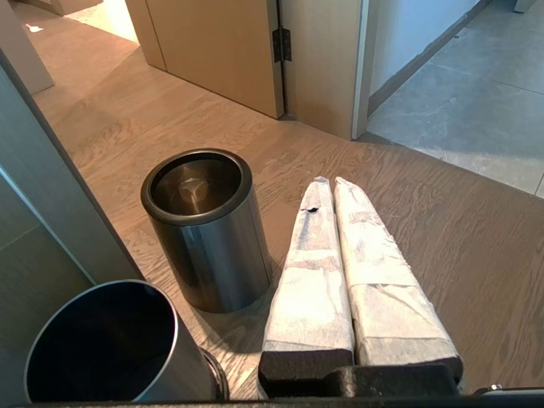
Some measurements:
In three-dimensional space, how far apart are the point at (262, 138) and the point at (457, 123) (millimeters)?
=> 708 millimeters.
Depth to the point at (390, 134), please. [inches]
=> 50.1 inches.
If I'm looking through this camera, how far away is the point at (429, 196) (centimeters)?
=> 105.6 centimeters.
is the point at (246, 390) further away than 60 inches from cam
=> No.
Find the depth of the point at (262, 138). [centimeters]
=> 131.0 centimeters.
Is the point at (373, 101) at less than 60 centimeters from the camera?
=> No.
